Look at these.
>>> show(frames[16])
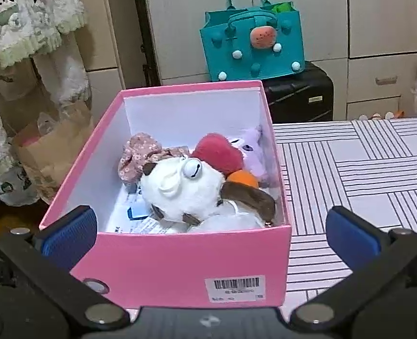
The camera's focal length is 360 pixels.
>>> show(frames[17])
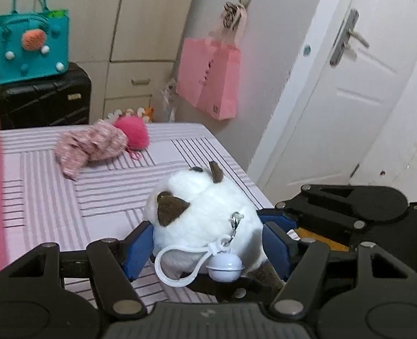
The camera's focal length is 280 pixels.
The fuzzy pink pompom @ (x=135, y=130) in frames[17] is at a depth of 40.8 centimetres.
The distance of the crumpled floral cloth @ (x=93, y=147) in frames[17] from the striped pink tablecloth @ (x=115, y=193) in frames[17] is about 6.6 centimetres.
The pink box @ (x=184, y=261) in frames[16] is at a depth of 27.8 centimetres.
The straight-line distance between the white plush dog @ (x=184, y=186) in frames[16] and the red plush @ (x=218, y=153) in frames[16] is 8.3 centimetres.
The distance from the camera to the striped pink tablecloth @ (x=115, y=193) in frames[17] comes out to 34.0 centimetres.
